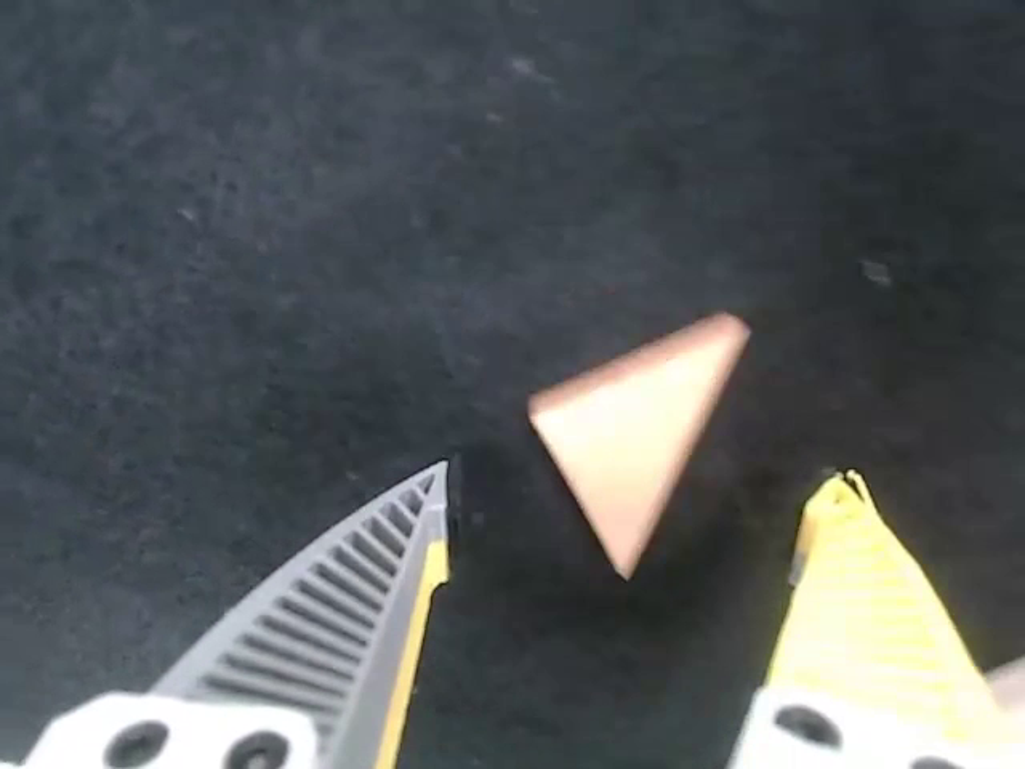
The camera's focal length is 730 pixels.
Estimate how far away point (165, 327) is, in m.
0.117
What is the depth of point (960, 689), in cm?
7.8
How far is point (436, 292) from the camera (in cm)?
11.6
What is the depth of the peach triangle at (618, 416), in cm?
12.7
